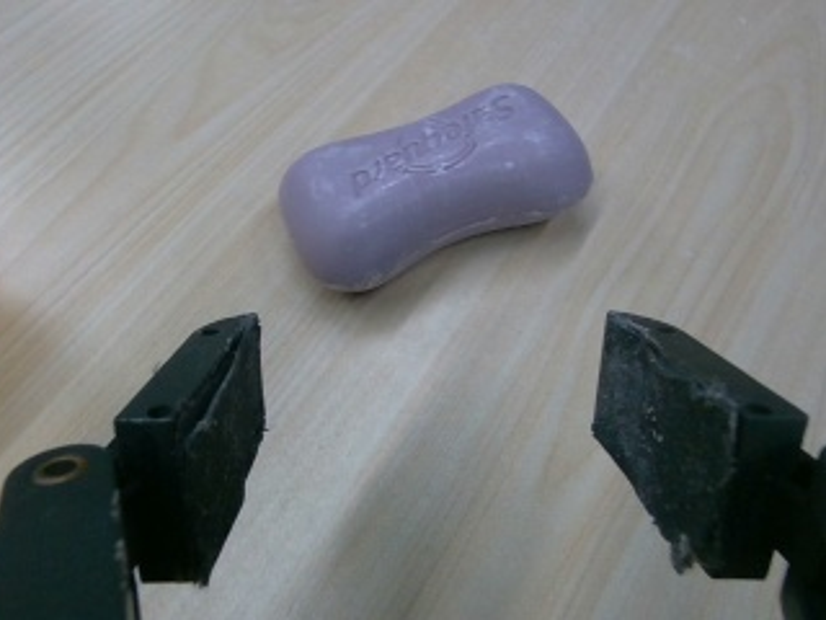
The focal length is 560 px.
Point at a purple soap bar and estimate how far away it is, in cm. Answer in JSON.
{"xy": [434, 187], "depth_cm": 15.6}
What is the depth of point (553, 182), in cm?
16.0
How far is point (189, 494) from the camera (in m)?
0.068
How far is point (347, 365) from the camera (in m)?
0.162
